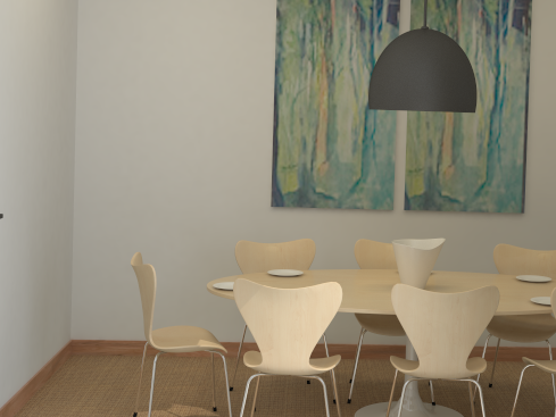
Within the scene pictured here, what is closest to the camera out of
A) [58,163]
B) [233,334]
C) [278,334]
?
[278,334]

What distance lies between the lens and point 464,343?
472cm

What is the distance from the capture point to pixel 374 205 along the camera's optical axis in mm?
6823

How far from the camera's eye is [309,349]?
4765mm

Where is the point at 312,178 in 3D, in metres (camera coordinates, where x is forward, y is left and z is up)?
(6.82, -0.23, 0.20)

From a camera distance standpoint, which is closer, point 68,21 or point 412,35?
point 412,35

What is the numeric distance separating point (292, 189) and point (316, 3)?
1259 millimetres

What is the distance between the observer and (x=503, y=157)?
22.2 feet

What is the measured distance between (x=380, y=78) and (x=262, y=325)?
147 cm

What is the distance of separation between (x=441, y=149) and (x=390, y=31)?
0.87m

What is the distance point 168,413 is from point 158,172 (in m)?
1.80

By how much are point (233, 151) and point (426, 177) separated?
52.0 inches

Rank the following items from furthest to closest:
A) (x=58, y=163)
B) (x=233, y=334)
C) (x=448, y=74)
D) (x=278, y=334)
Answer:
(x=233, y=334) > (x=58, y=163) > (x=448, y=74) > (x=278, y=334)

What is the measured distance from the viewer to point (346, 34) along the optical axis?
6.72 meters

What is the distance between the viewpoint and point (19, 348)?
5754mm

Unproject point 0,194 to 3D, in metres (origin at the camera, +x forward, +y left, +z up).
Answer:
(5.26, 1.40, 0.07)

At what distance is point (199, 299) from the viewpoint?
694cm

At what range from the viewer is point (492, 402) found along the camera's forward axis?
5.94 meters

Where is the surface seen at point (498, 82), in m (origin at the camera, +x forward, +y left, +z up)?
(6.72, -1.50, 0.86)

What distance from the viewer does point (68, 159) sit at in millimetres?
6701

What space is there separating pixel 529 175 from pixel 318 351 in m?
1.88

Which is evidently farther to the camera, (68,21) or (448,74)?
(68,21)

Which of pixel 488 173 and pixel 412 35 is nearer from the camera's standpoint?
pixel 412 35
